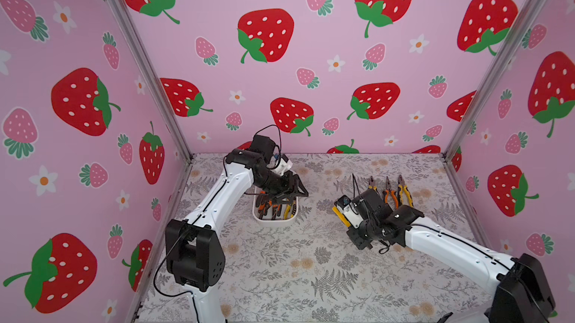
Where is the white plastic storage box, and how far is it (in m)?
(262, 222), 0.972 m
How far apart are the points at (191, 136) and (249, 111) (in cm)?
29.1
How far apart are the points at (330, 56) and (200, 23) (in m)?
0.428
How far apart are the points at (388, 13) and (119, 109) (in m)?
0.858
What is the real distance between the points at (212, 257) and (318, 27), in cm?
75.6
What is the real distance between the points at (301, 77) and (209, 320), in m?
0.816
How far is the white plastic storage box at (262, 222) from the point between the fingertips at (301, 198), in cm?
21.3
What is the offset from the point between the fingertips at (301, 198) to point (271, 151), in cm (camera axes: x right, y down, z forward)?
-8.0, -13.3, -9.6
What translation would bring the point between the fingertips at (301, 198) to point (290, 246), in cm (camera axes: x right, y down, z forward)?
-4.0, 17.5, 11.5
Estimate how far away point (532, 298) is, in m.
0.459
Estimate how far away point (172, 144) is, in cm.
117.8
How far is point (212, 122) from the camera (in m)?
1.118
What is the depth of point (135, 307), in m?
0.869
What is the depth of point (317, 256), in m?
0.933
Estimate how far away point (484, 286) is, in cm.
46.7
